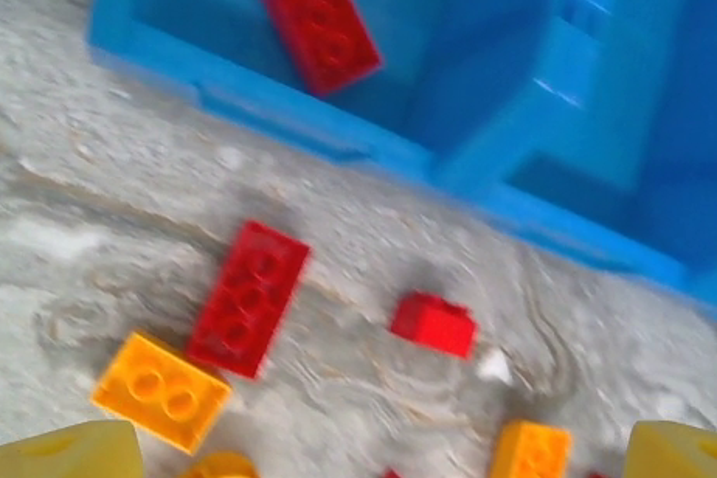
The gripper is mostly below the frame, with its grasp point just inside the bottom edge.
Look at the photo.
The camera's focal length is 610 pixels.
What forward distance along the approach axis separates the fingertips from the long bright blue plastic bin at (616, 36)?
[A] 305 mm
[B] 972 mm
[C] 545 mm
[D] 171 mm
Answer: [A]
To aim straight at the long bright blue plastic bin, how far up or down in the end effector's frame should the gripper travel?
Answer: up 19 mm
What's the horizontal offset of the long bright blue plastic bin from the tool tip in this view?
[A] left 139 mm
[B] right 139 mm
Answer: [B]
